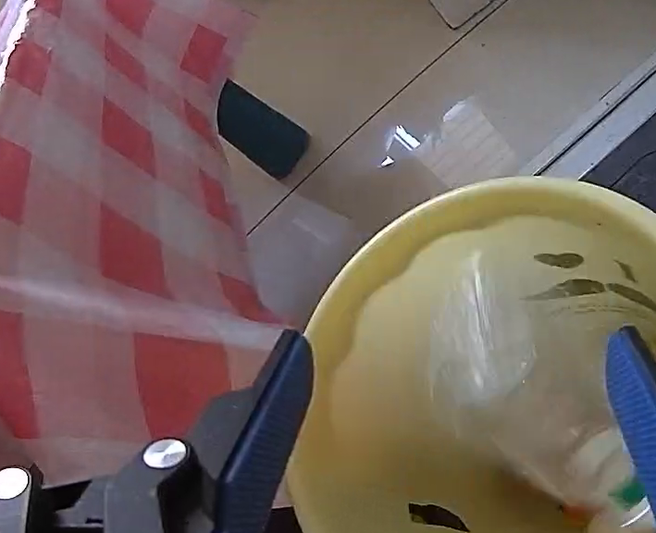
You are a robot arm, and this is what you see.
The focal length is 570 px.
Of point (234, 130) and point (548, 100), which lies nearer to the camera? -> point (548, 100)
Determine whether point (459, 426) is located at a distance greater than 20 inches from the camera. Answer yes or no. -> no
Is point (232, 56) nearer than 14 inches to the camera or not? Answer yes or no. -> no
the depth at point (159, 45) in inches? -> about 21.0 inches
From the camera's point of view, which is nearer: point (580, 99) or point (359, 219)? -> point (580, 99)
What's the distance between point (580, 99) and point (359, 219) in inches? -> about 10.7 inches
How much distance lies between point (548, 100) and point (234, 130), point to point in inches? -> about 14.6 inches
